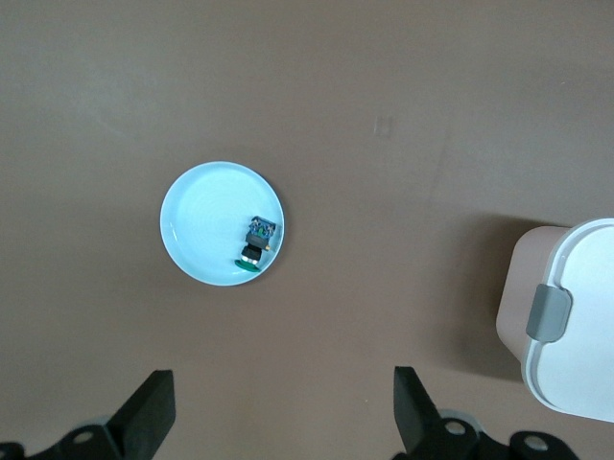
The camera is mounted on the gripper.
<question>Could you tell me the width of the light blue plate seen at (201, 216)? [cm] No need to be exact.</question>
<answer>about 18 cm</answer>
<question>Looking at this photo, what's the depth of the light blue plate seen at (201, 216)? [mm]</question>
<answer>about 559 mm</answer>
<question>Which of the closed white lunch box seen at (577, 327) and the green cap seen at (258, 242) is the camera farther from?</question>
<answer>the green cap</answer>
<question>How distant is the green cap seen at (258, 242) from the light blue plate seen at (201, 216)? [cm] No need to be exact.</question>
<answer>about 10 cm</answer>
